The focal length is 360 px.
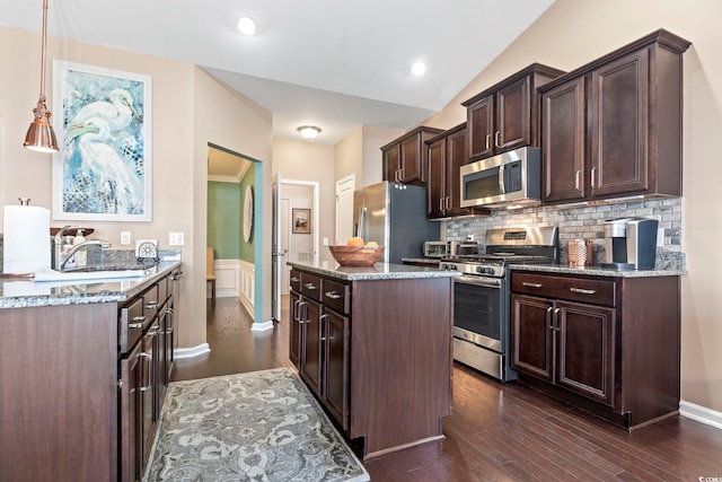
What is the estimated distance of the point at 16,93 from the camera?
9.60ft

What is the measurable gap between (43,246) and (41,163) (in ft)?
5.73

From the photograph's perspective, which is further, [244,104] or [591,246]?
[244,104]

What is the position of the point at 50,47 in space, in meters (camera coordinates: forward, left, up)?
(3.02, 2.61, 1.62)

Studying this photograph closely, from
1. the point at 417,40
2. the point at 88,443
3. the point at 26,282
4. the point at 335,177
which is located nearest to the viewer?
the point at 88,443

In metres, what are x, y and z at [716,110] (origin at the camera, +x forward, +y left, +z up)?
(2.24, -2.22, 0.82)

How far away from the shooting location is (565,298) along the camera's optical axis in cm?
243

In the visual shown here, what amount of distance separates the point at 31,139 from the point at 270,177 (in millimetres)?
2524

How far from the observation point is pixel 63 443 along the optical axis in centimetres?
115

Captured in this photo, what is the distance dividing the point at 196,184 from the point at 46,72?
1.42 m

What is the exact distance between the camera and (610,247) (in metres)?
2.42

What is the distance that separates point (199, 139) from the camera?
11.6 feet

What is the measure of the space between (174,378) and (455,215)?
318cm

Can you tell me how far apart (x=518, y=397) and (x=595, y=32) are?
9.72 ft

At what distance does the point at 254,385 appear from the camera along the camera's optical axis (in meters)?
2.73

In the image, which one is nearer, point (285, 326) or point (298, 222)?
point (285, 326)

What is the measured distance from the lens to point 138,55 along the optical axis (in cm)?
327

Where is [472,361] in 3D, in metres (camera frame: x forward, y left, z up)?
(3.16, -0.98, -1.06)

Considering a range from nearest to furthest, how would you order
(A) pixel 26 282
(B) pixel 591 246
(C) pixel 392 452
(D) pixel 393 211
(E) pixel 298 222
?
(A) pixel 26 282
(C) pixel 392 452
(B) pixel 591 246
(D) pixel 393 211
(E) pixel 298 222

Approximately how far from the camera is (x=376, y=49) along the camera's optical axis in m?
3.62

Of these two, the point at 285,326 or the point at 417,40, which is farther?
the point at 285,326

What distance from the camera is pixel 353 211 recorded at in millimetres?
5297

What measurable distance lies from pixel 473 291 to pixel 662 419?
1440 mm
